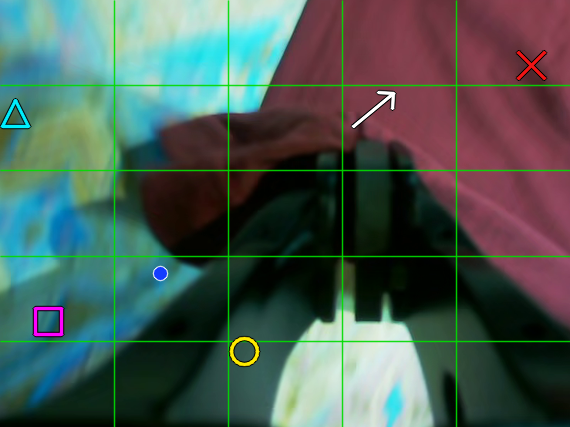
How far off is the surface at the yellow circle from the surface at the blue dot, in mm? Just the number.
121
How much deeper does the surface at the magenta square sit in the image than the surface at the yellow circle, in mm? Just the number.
100
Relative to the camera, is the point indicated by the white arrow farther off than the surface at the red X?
No
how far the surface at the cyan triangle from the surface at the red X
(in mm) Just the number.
283
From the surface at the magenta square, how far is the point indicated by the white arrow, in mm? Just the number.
185
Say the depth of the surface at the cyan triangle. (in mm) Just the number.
170
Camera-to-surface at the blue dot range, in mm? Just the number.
188
